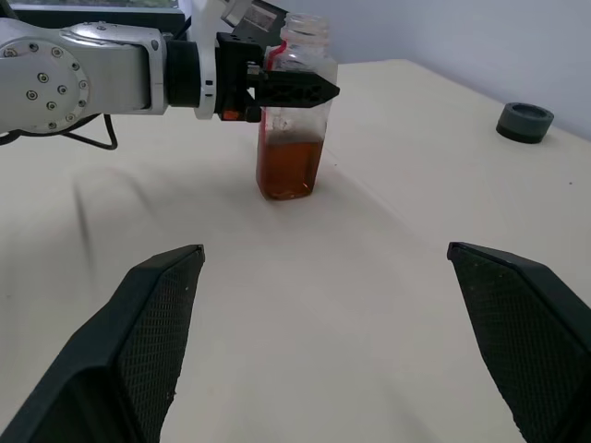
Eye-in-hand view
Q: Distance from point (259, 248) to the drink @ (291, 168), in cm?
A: I get 8.9cm.
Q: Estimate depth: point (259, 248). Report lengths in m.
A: The camera is 0.298m from point (259, 248).
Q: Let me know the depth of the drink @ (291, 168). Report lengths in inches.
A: Estimated at 13.5in.
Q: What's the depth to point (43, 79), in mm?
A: Depth: 222mm.
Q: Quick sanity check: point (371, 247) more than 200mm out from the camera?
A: yep
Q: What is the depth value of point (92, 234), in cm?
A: Approximately 29.5cm.
